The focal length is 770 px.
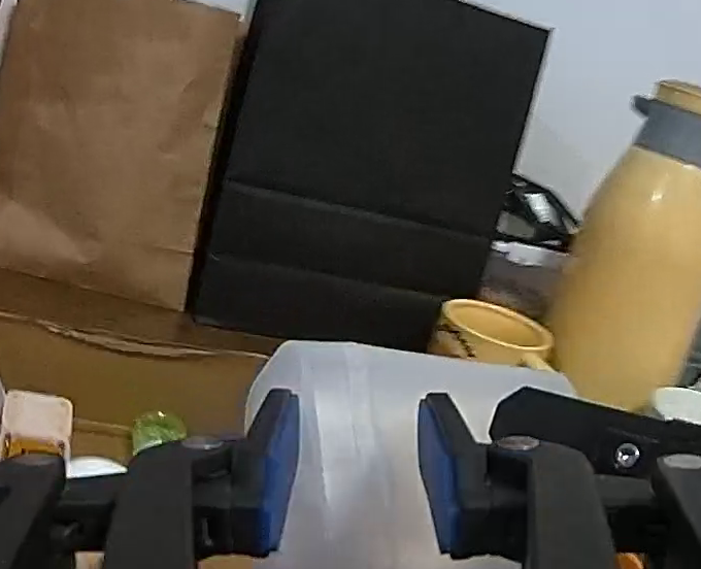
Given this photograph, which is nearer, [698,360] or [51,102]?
[51,102]

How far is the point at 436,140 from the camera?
0.660 m

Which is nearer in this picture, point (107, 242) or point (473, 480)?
point (473, 480)

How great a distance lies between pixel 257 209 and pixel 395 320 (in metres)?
0.164

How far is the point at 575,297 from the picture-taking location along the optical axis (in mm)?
657

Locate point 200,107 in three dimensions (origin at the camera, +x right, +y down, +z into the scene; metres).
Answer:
(-0.130, -0.152, 0.646)

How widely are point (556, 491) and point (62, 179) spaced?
626 mm

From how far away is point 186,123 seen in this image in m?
0.645

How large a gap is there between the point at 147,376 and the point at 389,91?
1.072 feet

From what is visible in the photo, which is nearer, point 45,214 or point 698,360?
point 45,214

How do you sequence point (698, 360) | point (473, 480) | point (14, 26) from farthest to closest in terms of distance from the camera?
point (698, 360), point (14, 26), point (473, 480)

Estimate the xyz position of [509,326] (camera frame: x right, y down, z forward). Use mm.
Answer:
(139, 38, 667)

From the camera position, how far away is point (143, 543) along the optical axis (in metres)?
0.077

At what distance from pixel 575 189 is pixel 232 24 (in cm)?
42.3

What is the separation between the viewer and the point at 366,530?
0.135 m

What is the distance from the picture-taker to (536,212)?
73.3 centimetres

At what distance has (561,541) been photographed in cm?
7.8

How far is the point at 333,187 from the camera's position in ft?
2.148

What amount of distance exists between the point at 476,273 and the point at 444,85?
0.177 metres

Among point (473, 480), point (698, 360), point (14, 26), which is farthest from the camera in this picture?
point (698, 360)

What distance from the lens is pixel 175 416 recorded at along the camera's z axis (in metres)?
0.467

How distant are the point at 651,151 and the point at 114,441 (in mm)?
487

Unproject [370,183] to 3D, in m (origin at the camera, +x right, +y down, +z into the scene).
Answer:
(0.017, -0.086, 0.660)
